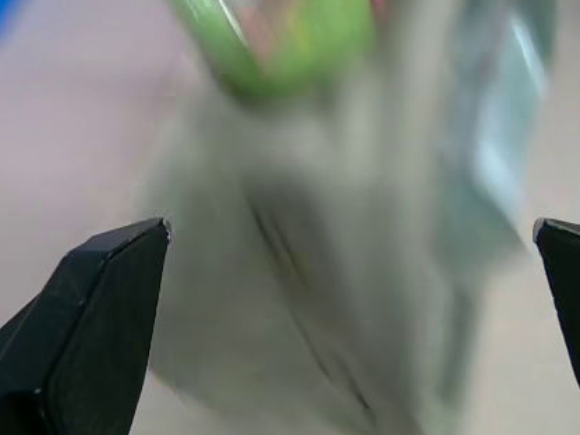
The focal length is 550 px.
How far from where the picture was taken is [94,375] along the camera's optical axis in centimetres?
7.1

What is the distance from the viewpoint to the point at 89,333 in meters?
0.07

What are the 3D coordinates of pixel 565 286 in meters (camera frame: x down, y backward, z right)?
(0.012, -0.095, 0.049)

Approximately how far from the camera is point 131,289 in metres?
0.09

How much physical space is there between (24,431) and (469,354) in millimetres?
214

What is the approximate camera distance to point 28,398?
0.06 metres

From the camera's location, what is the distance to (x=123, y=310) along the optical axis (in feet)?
0.27

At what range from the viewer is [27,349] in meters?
0.07

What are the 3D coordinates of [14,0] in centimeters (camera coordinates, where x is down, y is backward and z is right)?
(-17.2, -43.7, -21.8)

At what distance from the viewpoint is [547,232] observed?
0.331 ft

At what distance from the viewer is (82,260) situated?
8.0 cm

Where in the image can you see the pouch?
[339, 236]
